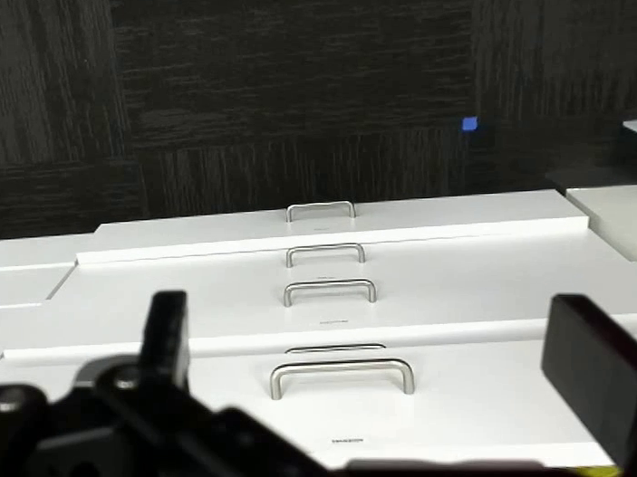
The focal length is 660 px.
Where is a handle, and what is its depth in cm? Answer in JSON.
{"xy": [382, 363], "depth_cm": 50.0}
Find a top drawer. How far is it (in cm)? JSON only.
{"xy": [535, 212], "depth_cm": 100.1}
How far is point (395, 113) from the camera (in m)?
1.18
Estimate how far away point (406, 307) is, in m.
0.77
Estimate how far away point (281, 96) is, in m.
1.19
